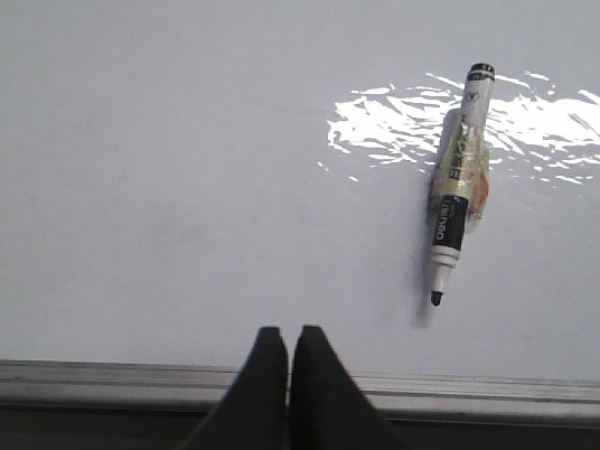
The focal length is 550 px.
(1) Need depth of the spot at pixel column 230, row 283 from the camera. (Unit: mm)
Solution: 299 millimetres
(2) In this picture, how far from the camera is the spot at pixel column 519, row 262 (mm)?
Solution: 308 millimetres
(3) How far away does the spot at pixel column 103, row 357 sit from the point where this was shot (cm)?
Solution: 28.6 centimetres
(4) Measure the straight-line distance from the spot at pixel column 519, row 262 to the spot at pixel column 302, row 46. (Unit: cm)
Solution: 18.3 centimetres
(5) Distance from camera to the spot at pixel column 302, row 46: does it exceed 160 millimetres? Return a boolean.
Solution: true
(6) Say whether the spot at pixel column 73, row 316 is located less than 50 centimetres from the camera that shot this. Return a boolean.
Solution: true
